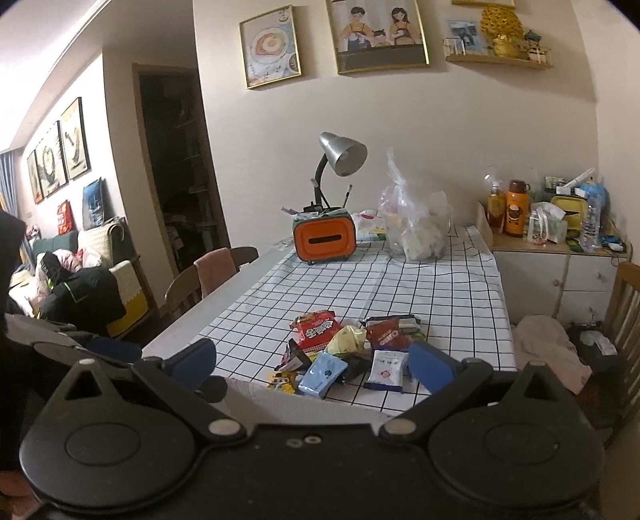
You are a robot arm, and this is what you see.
Q: What is the distance between the camera and the point at (x=267, y=222)?
A: 147.3 cm
Q: I want to know how far the point at (x=339, y=469) is from the camera.
A: 4.6 cm
Q: Estimate the distance between the camera and the point at (x=156, y=184).
A: 293.4 cm
Q: From where this photo was taken, how far away is the point at (x=566, y=209)?
A: 76.7 cm
Q: Could you estimate how far the point at (x=241, y=345) is from the camera?
A: 61.2 cm
